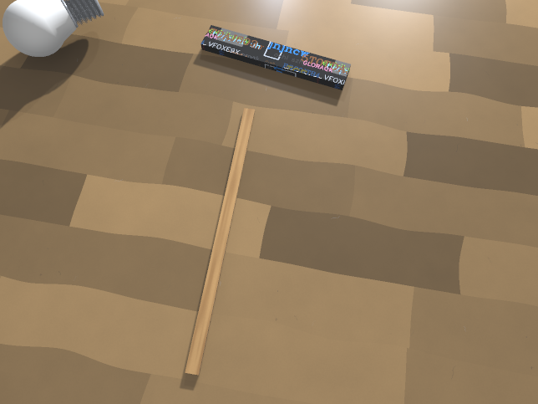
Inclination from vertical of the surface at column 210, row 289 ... 90°
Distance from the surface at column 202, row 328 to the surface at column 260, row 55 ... 224 millimeters
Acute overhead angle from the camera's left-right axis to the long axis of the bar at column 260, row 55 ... 20°
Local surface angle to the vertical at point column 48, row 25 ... 29°
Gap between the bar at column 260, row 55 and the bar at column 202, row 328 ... 44 millimeters
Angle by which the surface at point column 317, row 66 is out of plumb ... 90°
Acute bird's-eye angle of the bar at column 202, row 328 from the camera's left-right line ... 81°
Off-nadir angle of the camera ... 23°
